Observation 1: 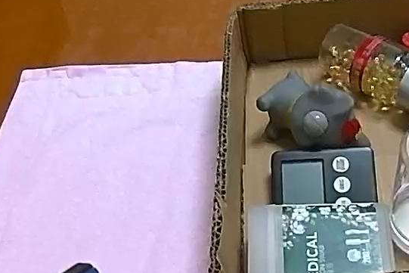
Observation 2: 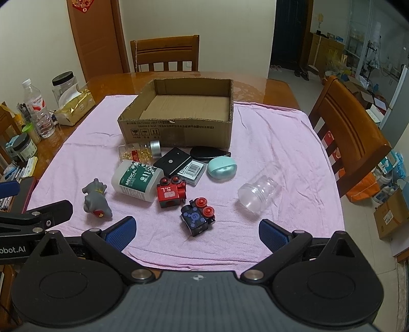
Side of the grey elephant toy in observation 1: right.
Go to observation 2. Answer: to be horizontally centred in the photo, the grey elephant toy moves right.
